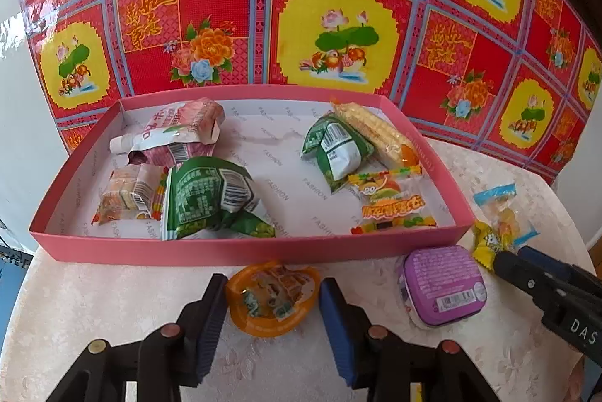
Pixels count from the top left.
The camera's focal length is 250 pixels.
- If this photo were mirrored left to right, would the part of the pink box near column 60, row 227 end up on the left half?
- no
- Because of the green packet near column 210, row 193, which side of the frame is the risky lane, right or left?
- left
